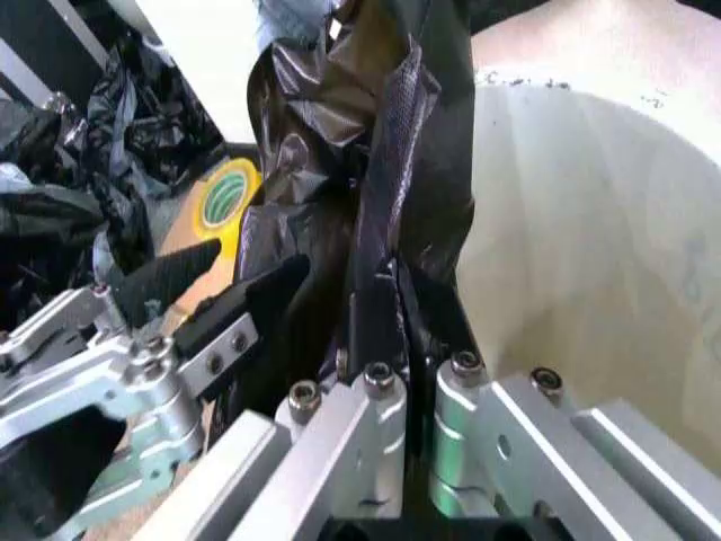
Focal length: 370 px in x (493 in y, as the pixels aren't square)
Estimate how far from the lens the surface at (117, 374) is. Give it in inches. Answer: 4.0 in
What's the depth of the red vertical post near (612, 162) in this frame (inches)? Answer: not visible
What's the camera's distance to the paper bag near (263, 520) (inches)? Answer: not in view
